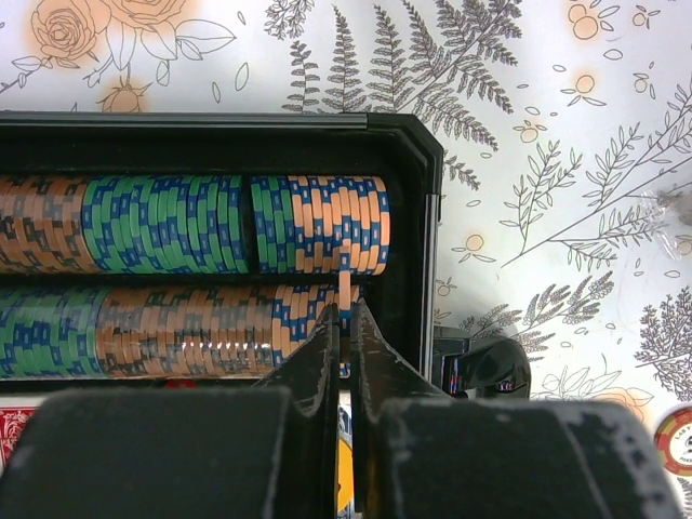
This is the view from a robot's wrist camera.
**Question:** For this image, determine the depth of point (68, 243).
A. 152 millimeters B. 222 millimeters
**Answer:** A.

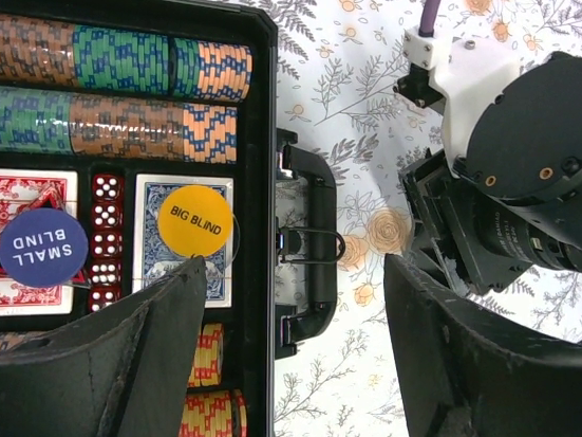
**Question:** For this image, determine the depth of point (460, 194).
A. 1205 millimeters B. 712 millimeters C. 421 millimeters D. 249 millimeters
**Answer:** D.

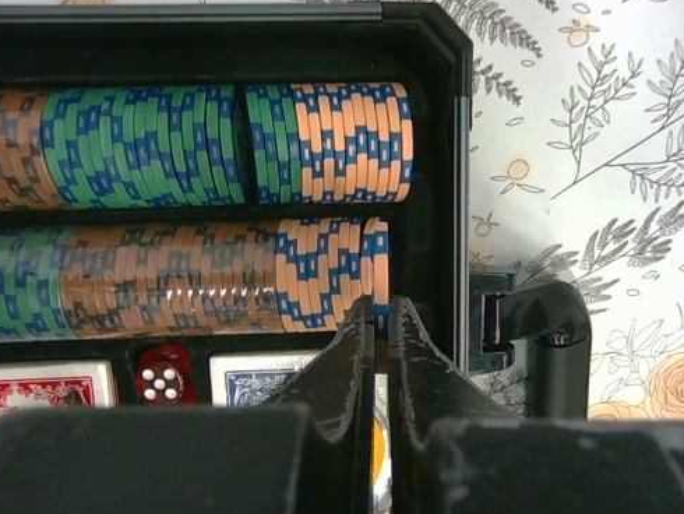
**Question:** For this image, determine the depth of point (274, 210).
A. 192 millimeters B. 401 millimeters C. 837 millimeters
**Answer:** A.

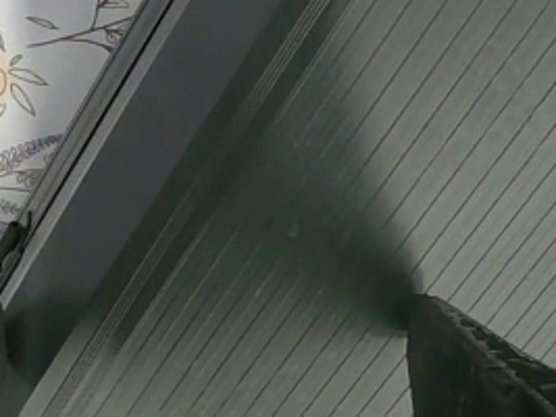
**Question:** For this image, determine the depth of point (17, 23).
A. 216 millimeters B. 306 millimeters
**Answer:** A.

